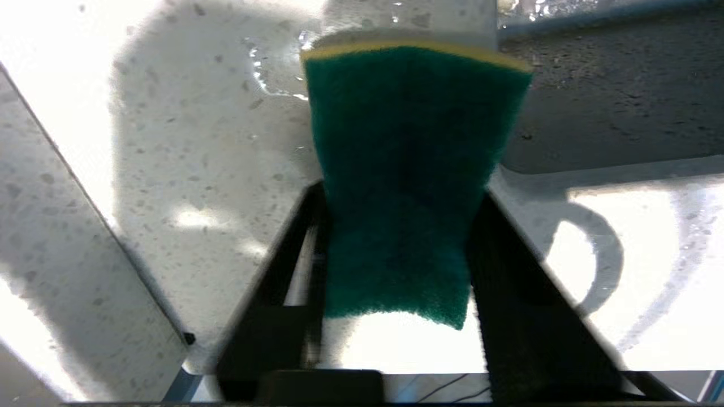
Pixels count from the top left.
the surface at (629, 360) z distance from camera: 15.3 centimeters.
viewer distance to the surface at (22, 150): 12.1 centimeters.
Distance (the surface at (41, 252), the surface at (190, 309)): 6.6 centimeters.
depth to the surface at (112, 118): 12.4 centimeters.
